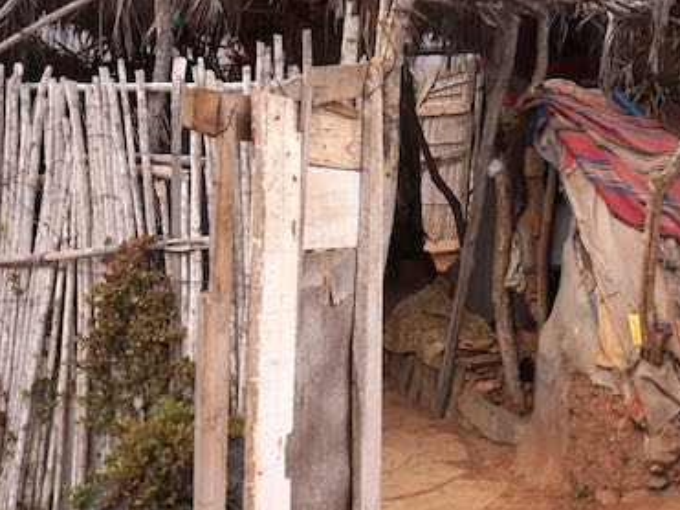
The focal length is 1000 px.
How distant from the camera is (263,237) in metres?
2.94

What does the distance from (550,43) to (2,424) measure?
5054 mm

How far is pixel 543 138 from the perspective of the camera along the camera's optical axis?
715cm

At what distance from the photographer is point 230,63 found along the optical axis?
25.6 feet

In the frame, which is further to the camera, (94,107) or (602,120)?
(602,120)

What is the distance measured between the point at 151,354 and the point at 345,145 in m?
1.76

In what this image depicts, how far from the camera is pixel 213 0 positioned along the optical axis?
20.9 ft

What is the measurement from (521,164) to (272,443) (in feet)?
16.3

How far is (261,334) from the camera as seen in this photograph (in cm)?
295

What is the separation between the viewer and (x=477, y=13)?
6769 millimetres

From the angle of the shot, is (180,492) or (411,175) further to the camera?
(411,175)

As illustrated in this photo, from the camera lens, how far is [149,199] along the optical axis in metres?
4.87

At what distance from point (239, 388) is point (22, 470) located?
116 cm

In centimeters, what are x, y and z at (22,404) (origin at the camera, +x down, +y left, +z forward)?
(68, 138, 493)

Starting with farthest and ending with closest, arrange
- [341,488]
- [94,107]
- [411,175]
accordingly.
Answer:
1. [411,175]
2. [94,107]
3. [341,488]

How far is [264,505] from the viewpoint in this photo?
3.00 metres

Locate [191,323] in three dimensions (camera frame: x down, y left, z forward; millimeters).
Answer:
(305, 627, 4690)

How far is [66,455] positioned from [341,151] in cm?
230

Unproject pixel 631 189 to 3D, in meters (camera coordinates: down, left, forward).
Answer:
(-0.44, -1.93, 6.41)

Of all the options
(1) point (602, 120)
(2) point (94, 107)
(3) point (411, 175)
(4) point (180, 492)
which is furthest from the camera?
(3) point (411, 175)

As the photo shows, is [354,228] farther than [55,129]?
No

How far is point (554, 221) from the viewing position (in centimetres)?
747

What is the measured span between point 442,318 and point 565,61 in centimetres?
241
